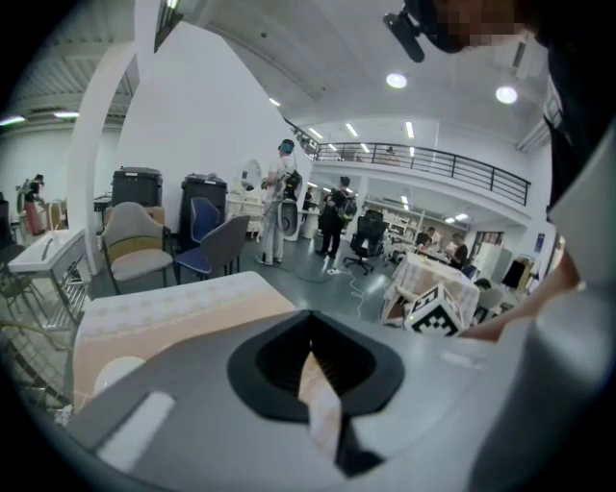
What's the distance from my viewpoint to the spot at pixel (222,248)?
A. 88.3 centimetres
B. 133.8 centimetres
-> A
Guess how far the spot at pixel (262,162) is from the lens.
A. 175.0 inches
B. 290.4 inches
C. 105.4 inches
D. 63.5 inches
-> C
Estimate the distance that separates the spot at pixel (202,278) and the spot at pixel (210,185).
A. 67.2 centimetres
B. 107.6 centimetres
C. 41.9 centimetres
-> B
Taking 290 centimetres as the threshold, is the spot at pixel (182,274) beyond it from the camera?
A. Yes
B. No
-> B
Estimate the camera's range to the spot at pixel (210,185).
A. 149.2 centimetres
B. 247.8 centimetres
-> A
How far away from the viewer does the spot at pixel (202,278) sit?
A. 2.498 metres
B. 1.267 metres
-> B
